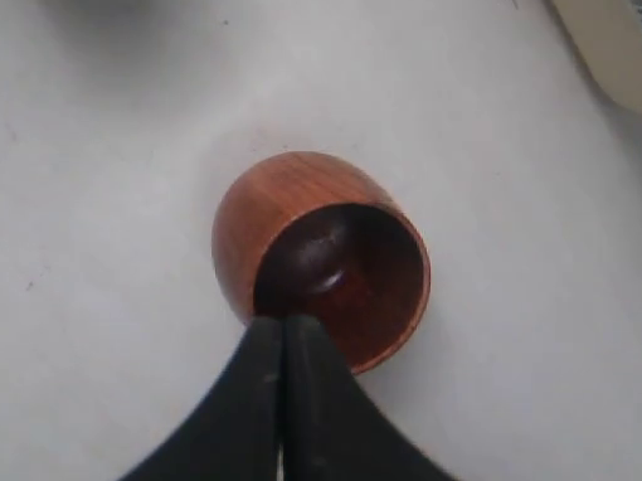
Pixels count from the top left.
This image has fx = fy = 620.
Query: Does the camera see the point at (412, 408) at a greater distance than the point at (8, 199)? Return JSON.
Result: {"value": true}
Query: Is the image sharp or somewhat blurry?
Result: Somewhat blurry
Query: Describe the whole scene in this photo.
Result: A rounded reddish-brown cup lies tipped over on a pale, lightly marked surface, with its dark, glossy inside showing. Dark gripper fingers reach in from the bottom edge, and part of a beige object is visible in the top right corner.
Query: The point at (593, 239): how much farther than the point at (241, 301), in cm? Return JSON.
Result: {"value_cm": 11.9}
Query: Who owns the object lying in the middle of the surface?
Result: The photo doesn't show who owns it.
Query: Roughly how far is the wooden cup seen at (322, 252) from the point at (53, 79) in the actual scene, in cm? Return JSON.
Result: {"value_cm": 12.8}
Query: camera distance: the point at (53, 79) less than the wooden cup seen at (322, 252)? Return JSON.
Result: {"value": true}
